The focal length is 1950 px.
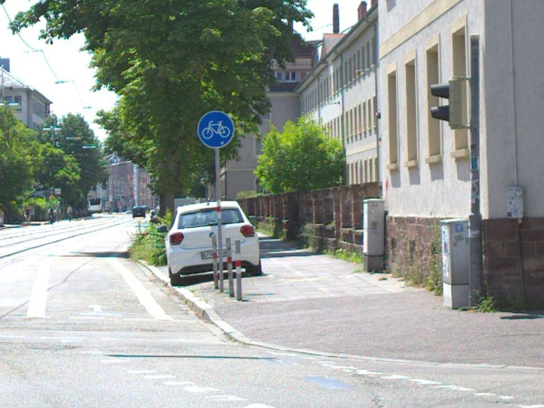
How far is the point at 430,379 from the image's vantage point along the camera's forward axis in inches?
668

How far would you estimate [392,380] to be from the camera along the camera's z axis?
17091mm

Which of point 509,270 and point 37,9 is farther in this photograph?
point 37,9

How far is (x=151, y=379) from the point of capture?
16.7 meters

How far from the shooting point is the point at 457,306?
24787 millimetres

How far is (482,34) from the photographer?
2465 centimetres

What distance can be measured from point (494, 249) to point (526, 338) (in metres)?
2.79

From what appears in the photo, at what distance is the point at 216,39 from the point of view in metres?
51.1

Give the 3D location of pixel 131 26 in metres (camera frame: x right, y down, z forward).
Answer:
(-4.53, -5.71, 63.02)

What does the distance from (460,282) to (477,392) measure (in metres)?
11.1

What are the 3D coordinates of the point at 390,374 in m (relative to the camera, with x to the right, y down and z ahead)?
(1.08, 1.55, 17.87)

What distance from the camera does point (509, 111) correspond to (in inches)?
922

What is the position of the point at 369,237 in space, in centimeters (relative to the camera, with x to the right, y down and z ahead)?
(209, 72, 4225)

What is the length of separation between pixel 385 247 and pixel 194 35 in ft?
57.1

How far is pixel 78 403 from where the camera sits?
1454 cm

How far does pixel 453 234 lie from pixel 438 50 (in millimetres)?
3299

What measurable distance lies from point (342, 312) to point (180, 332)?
8.83 ft

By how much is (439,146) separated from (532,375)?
1222 centimetres

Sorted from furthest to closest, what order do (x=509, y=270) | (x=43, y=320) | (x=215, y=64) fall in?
(x=215, y=64) → (x=43, y=320) → (x=509, y=270)

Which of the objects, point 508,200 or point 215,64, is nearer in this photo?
point 508,200

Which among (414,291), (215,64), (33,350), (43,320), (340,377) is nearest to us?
(340,377)

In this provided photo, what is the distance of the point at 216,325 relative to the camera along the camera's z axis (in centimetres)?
2535

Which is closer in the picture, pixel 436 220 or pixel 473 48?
pixel 473 48
